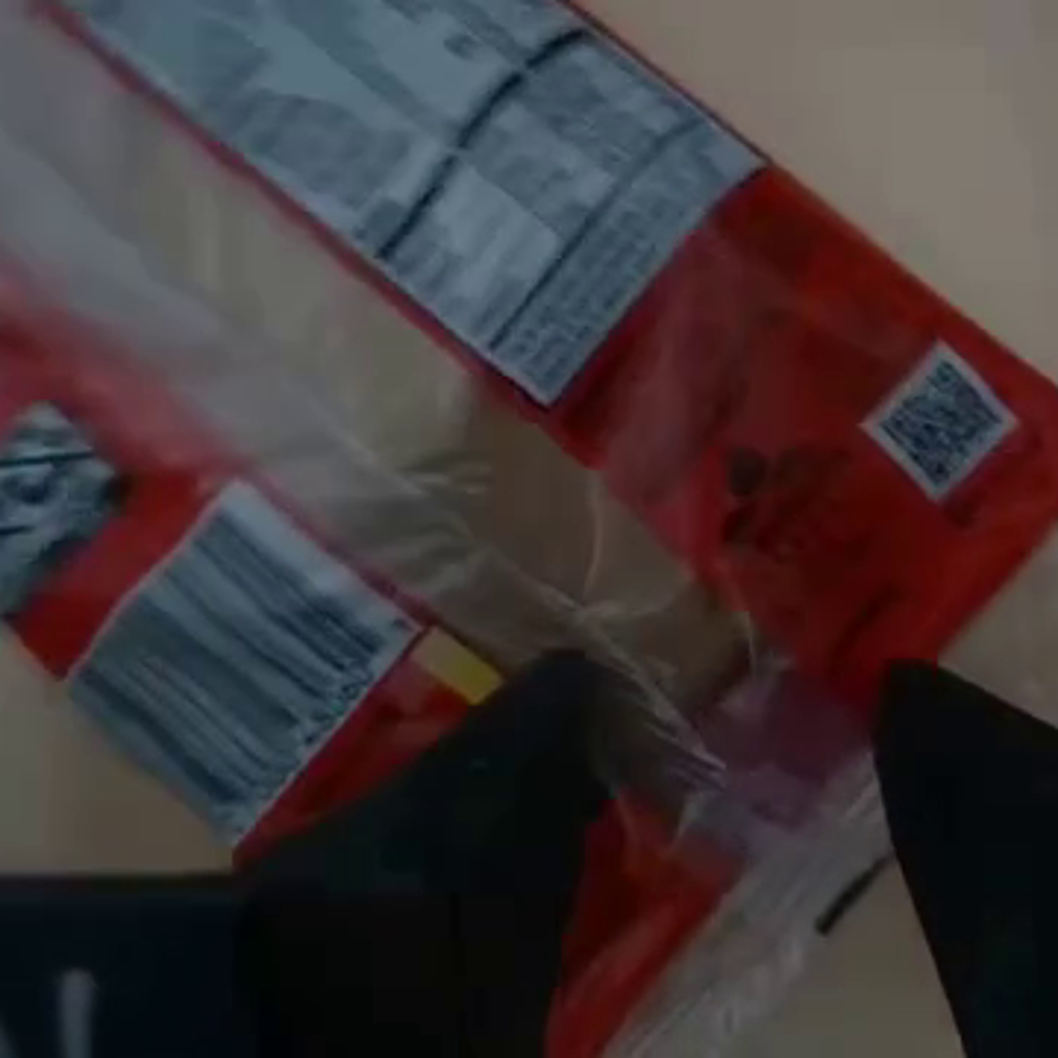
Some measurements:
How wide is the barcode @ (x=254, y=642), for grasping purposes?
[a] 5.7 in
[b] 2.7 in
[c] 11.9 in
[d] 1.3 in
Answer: d
